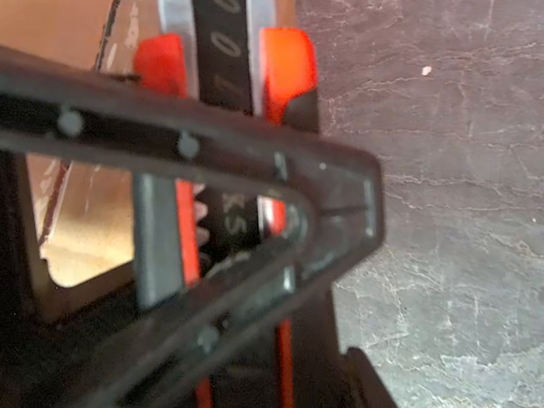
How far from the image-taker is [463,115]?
1.007ft

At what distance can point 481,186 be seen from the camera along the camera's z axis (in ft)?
0.984

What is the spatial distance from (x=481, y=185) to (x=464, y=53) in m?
0.088

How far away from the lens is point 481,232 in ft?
0.974

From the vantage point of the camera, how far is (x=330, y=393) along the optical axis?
0.082 m

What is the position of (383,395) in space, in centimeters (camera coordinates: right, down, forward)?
(1.9, 3.0, 8.5)

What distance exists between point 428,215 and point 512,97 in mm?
96

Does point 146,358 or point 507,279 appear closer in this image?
point 146,358

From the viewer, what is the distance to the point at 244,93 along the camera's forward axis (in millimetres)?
72

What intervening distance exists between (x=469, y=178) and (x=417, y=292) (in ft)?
0.252

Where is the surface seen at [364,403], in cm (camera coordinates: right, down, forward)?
(1.5, 3.1, 8.4)

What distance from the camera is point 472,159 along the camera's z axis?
303 mm

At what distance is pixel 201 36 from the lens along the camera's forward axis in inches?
2.65

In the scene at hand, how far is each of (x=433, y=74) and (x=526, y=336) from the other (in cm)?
16.2

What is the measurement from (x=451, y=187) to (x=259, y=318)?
0.262m

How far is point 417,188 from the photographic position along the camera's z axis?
0.999 feet

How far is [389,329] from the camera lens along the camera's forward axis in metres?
0.296

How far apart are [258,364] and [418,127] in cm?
26.3

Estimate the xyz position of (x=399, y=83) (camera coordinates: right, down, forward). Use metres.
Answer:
(0.090, -0.082, 0.315)
